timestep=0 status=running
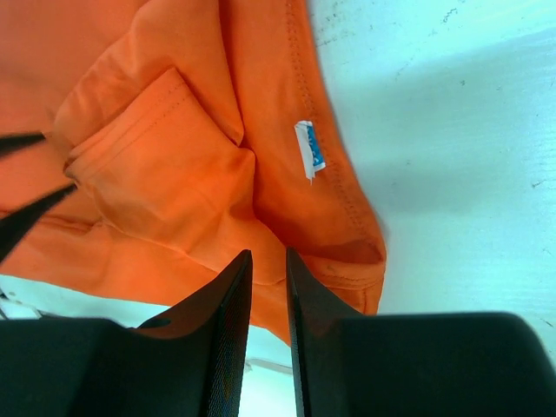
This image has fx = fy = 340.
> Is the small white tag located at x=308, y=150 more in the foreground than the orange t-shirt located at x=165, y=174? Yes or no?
yes
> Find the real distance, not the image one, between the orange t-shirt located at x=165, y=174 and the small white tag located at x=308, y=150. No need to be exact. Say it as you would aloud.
ninety-three millimetres
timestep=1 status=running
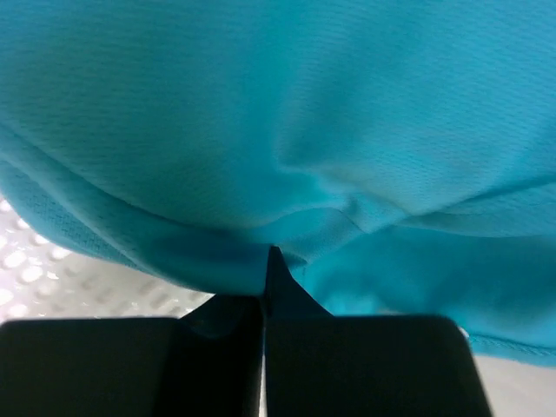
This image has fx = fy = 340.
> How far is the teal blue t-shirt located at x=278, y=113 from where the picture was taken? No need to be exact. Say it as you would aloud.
eighty-eight millimetres
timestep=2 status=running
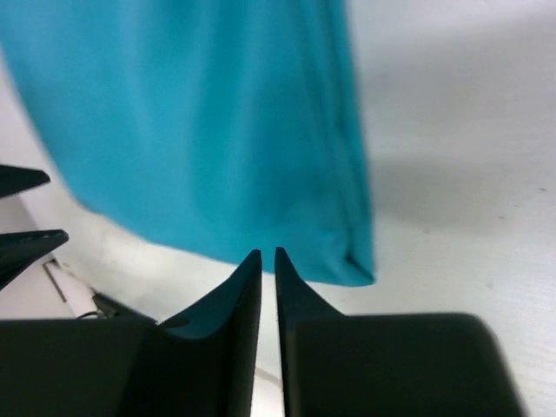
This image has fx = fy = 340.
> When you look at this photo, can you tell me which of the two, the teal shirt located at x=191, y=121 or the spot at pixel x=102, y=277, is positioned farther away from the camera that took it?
the spot at pixel x=102, y=277
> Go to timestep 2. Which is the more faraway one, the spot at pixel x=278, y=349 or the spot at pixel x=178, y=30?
the spot at pixel x=278, y=349
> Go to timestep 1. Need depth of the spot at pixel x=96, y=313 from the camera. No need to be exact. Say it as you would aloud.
one hundred fifty-nine millimetres
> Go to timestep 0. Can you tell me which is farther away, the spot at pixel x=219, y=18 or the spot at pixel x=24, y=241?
the spot at pixel x=24, y=241
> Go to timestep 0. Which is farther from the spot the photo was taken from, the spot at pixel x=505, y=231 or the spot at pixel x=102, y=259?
the spot at pixel x=102, y=259
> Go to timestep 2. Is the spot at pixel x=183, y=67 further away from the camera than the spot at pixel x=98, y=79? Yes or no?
no
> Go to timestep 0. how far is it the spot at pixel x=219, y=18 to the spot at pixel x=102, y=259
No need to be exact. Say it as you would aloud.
two hundred fifty-five millimetres
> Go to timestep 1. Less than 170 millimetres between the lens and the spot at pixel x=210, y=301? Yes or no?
yes
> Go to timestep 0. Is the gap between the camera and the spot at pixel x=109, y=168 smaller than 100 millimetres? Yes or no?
no
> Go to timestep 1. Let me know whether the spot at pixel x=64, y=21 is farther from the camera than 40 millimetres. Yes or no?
yes
